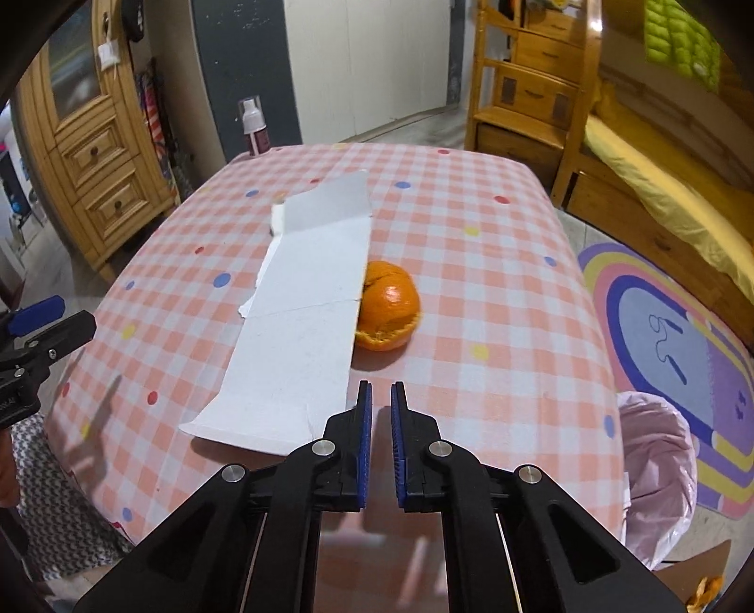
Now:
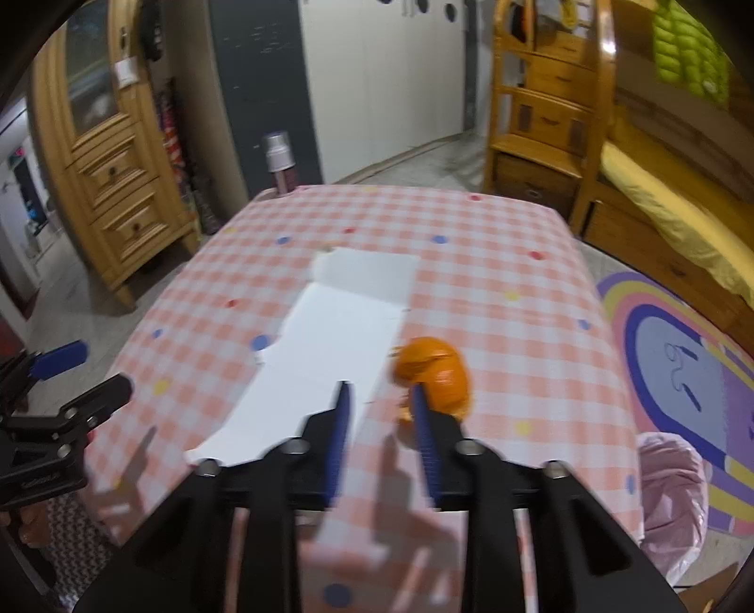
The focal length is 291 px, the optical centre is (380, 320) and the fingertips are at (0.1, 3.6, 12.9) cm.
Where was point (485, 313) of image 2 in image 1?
[442, 245]
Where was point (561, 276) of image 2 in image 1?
[526, 218]
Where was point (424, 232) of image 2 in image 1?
[389, 179]
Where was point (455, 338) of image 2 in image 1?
[410, 266]
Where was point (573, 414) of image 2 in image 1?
[537, 341]
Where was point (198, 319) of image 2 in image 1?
[168, 267]
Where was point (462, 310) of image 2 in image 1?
[419, 243]
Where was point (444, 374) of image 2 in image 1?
[391, 289]
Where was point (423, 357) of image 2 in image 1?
[371, 275]
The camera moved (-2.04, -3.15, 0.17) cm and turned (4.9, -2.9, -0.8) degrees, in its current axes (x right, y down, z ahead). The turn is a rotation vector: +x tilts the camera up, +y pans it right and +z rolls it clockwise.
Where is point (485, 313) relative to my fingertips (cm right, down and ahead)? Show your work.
Same point in image 1: (442, 245)
Lens distortion: small
Corrected for the turn = (442, 245) rotated by (-4.9, 2.9, 0.8) degrees = (457, 271)
Parallax in y = 271 - 313 = -42 px
Pixels from centre = 271 - 320 = -49 px
Depth = (focal length * move down - pixels from centre * move ahead) / parallax = (291 * (-3.15) - (-49) * 0.17) / (-42) = (-916.65 - (-8.33)) / (-42) = -908.32 / (-42) = 21.6 cm
Right of the camera ~ 8.1 cm
Down from the camera ~ -0.5 cm
From the fingertips = (right, down, depth) - fingertips = (8.1, -0.5, 21.6) - (0.1, 3.6, 12.9) = (8.0, -4.1, 8.7) cm
Is that point where the fingertips would close? no
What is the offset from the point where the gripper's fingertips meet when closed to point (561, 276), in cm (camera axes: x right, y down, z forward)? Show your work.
Same point in image 1: (526, 218)
Lens distortion: too large to triangulate
Depth by eye ~ 23.2 cm
Right of the camera ~ 16.8 cm
Down from the camera ~ -4.1 cm
From the fingertips = (right, down, depth) - fingertips = (16.8, -4.1, 23.2) - (0.1, 3.6, 12.9) = (16.7, -7.7, 10.3) cm
Is that point where the fingertips would close? no
